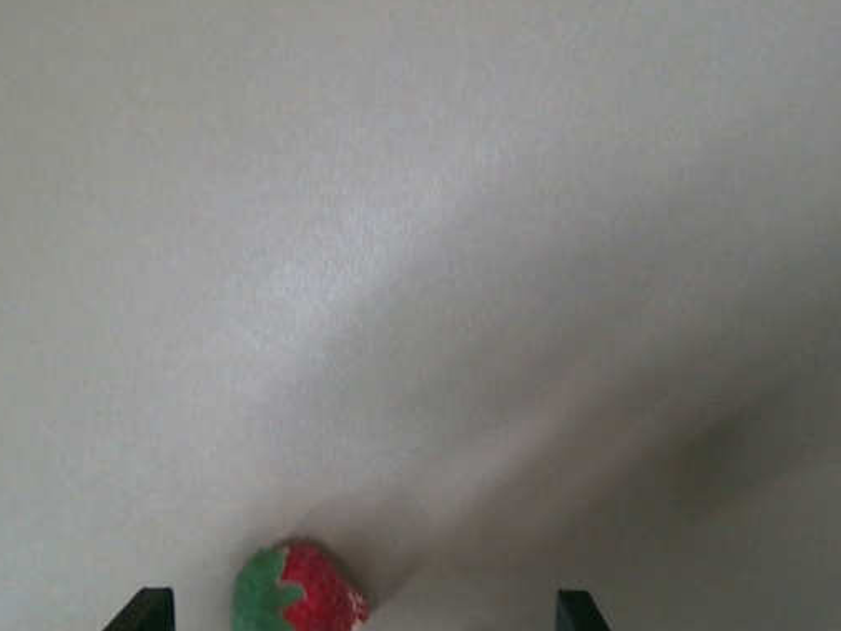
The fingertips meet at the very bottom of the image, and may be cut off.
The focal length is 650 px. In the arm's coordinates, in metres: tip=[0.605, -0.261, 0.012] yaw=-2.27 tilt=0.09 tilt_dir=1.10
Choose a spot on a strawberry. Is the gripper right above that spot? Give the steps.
Strawberry: pixel (296, 606)
Going straight down, the gripper lands at: (377, 572)
Error right in the picture ≈ -0.020 m
Error up in the picture ≈ -0.004 m
Picture right, in the arm's axes = (cos(yaw), sin(yaw)) = (cos(-2.27), sin(-2.27)) = (-0.644, -0.765)
Picture up, in the arm's axes = (-sin(yaw), cos(yaw)) = (0.765, -0.644)
Move = error right × picture right + error up × picture up = -0.020 × (-0.644, -0.765) + (-0.004) × (0.765, -0.644) = (0.010, 0.018) m
Goal = tip + move = (0.605, -0.261) + (0.010, 0.018) = (0.615, -0.243) m
Length of the move = √(0.010² + 0.018²) = 0.021 m
Lined up (within 0.02 m)? 0.021 ≥ 0.02, so no
